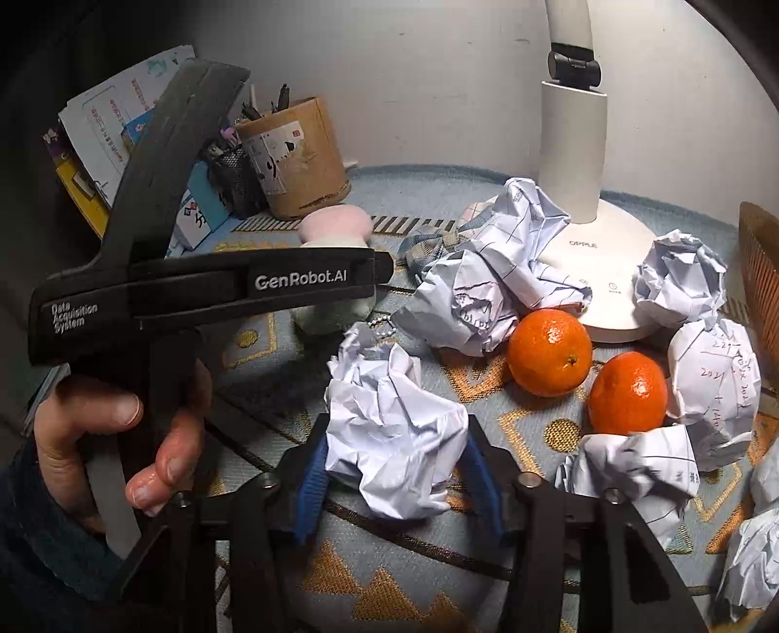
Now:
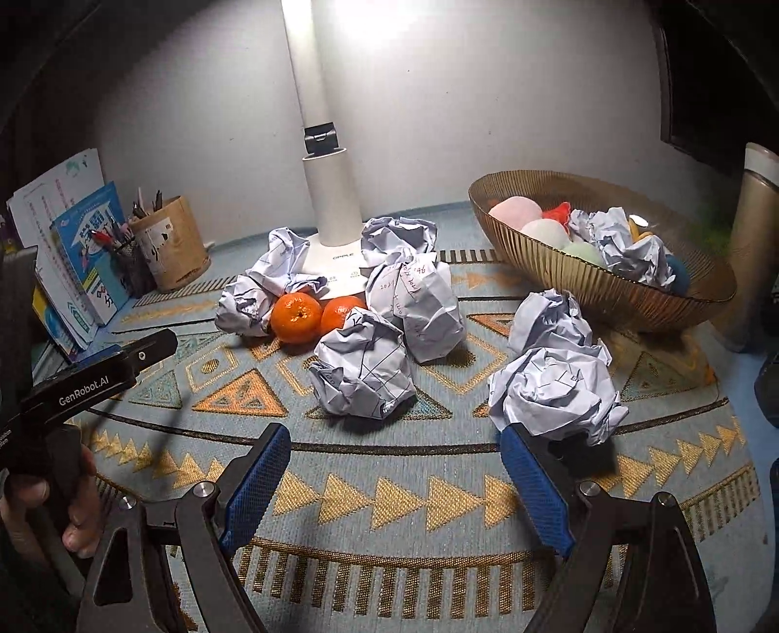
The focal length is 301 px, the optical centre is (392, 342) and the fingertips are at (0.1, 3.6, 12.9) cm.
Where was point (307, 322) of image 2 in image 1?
[577, 375]
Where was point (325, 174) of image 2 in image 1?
[580, 117]
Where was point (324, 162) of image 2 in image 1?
[580, 100]
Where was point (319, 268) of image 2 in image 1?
[555, 254]
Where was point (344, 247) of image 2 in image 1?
[580, 228]
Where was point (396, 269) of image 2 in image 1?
[728, 355]
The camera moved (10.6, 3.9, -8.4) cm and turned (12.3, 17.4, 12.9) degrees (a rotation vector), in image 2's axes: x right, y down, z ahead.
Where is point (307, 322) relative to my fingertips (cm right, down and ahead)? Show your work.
In image 1: (577, 375)
Lens distortion: too large to triangulate
Depth by eye ≈ 20.6 cm
Right of the camera ≈ -6.0 cm
Down from the camera ≈ -1.4 cm
From the fingertips = (right, down, depth) - fingertips = (-6.0, -1.4, 20.6) - (0.1, 3.6, 12.9) = (-6.1, -5.0, 7.7) cm
Between the fingers? no
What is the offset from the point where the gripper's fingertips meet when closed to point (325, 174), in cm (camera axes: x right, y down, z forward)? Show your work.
In image 1: (580, 117)
Lens distortion: too large to triangulate
Depth by eye ≈ 25.2 cm
Right of the camera ≈ -6.4 cm
Down from the camera ≈ -16.3 cm
From the fingertips = (right, down, depth) - fingertips = (-6.4, -16.3, 25.2) - (0.1, 3.6, 12.9) = (-6.5, -19.9, 12.3) cm
Between the fingers? no
